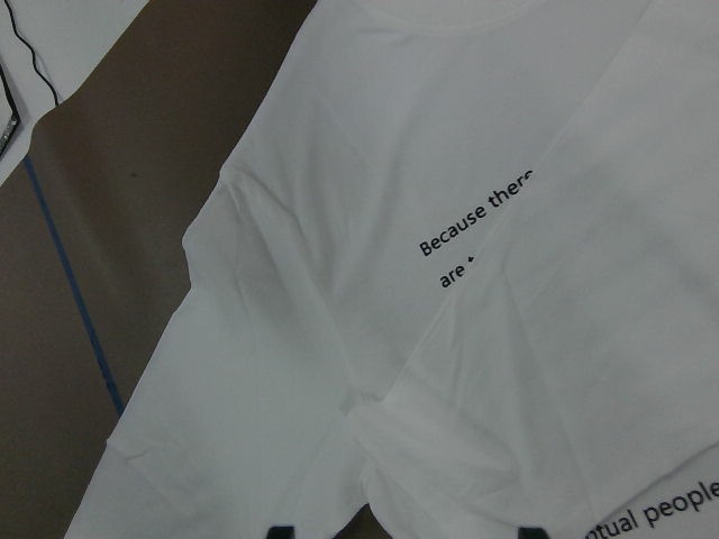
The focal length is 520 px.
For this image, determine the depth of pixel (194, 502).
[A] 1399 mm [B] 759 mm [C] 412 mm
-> C
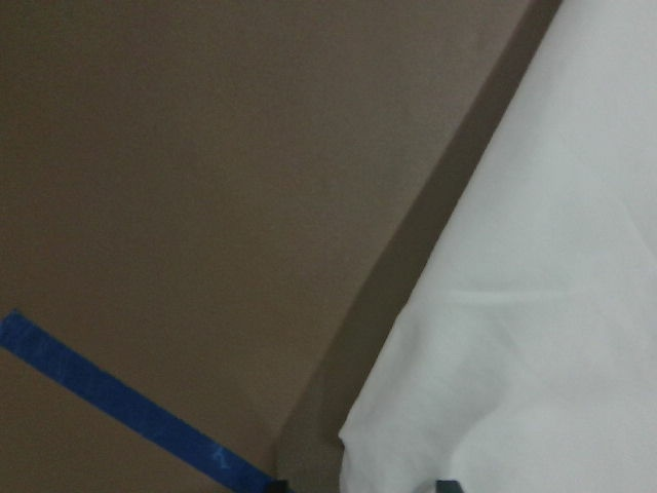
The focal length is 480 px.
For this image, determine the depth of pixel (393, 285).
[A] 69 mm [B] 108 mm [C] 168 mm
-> C
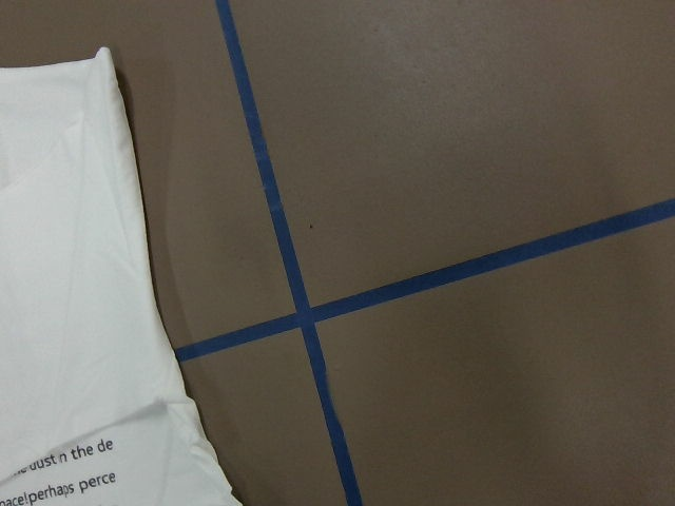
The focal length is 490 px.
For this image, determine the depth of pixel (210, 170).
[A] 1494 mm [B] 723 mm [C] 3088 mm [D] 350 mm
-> D
